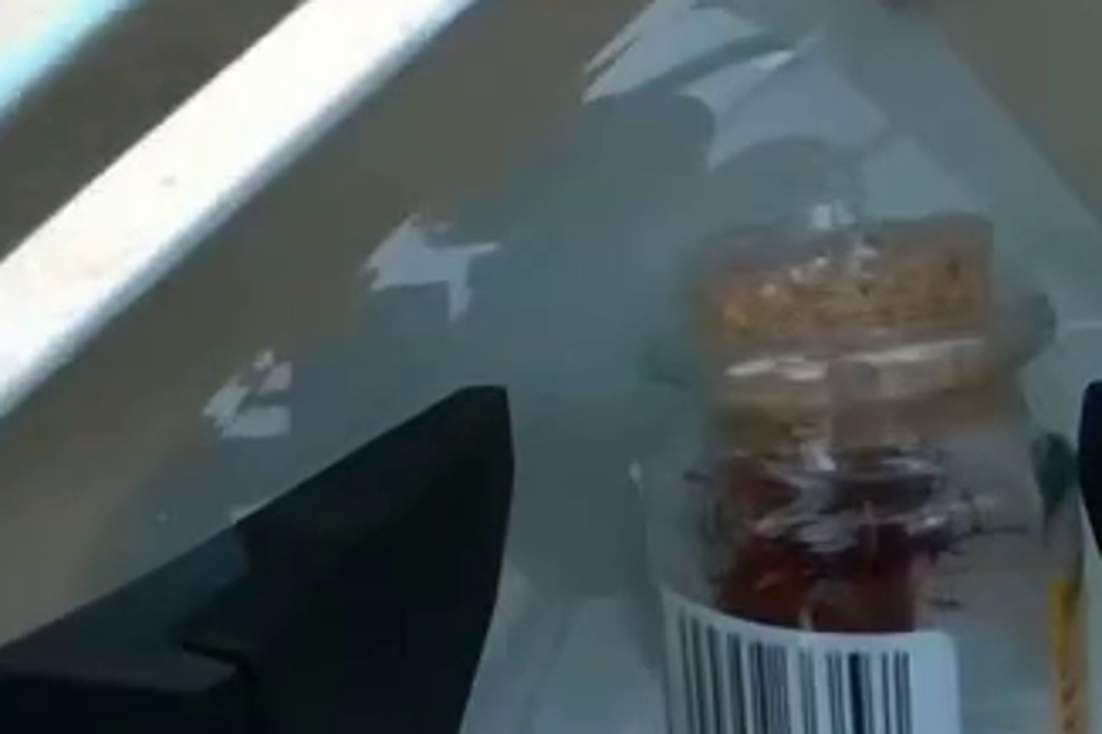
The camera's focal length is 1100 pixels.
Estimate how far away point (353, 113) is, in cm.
11.8
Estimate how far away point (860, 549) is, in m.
0.093
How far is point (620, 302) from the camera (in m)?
0.121
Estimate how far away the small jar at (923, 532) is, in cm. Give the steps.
Physical size: about 3.9 cm
Edges: (649, 544), (1081, 526)
Apparent size = sqrt((1081 - 649)^2 + (544 - 526)^2) = 432 px
Depth = focal length * physical size / apparent size = 1100 * 3.9 / 432 = 9.9 cm
